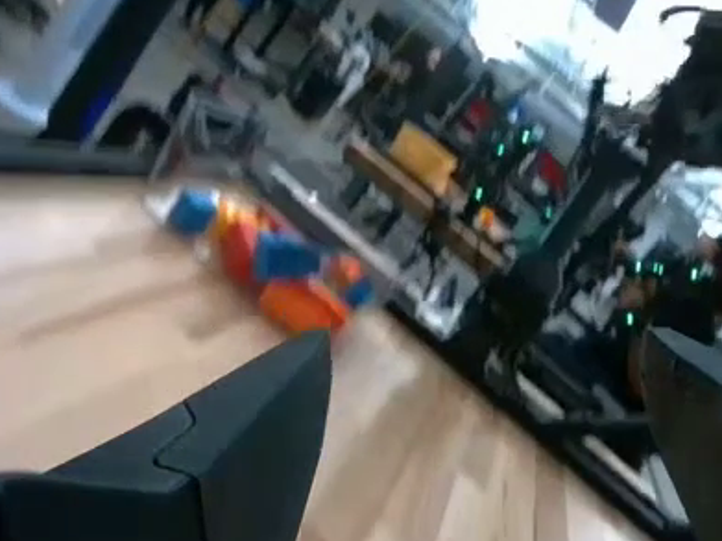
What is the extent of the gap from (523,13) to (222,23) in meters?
2.451

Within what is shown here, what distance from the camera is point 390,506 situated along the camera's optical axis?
427mm

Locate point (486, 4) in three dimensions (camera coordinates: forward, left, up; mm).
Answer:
(4594, -995, 2111)

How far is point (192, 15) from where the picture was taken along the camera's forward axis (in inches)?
198.75

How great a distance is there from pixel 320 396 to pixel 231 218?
1.554 feet

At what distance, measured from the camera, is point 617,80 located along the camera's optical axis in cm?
46.8

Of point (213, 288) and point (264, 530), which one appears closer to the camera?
point (264, 530)

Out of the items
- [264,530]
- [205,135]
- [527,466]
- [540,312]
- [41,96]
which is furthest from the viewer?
[41,96]

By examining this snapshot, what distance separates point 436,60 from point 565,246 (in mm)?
4436

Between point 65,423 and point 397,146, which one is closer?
point 65,423

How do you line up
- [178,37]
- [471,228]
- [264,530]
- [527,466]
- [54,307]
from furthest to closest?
[178,37]
[471,228]
[527,466]
[54,307]
[264,530]

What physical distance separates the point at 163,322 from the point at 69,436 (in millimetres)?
134

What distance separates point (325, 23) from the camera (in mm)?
4929

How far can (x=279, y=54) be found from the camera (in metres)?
5.044

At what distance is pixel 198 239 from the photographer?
1.854 ft

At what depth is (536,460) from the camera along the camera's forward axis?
65.9 cm

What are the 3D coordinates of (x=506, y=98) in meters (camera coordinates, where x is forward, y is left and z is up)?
(4.656, -1.171, 1.378)

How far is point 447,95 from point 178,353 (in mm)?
4673

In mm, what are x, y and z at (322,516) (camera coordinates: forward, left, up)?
(376, 23, -151)

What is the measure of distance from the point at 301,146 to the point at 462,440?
4737mm

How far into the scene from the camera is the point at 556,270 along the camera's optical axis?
26.51 inches

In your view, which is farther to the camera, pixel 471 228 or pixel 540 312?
pixel 471 228

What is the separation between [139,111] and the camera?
0.644m
